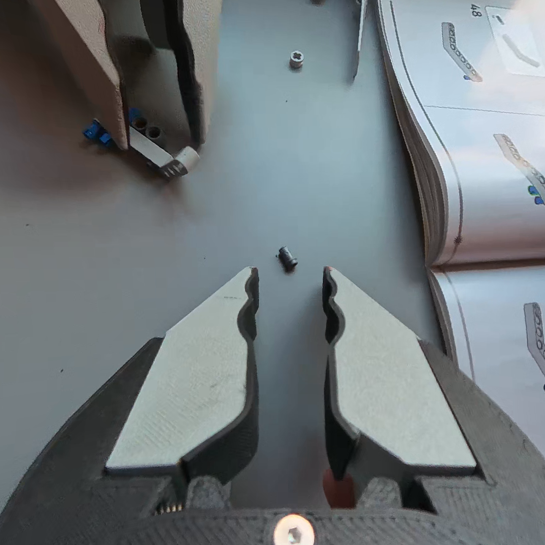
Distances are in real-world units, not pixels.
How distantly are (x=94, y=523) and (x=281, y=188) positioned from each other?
14.9 centimetres

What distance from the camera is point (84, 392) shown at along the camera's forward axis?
0.136 m

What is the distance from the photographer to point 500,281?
15.4 centimetres

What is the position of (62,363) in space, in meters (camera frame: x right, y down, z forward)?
(-0.084, 0.038, 0.140)

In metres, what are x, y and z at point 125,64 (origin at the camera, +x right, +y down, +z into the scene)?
(-0.075, -0.106, 0.193)

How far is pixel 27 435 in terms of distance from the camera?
0.130m

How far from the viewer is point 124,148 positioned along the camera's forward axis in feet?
0.520

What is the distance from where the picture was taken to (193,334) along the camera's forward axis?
0.096 meters

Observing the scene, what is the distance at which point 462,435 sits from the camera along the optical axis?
6.4 cm

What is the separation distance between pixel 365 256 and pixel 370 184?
0.040 meters

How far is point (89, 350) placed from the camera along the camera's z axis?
0.142 metres

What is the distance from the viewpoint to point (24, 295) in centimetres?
14.8

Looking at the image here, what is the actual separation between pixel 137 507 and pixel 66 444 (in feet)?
0.071

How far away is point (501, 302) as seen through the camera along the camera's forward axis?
0.149m

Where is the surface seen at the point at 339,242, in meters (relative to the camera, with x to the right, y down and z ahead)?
(0.033, -0.013, 0.165)
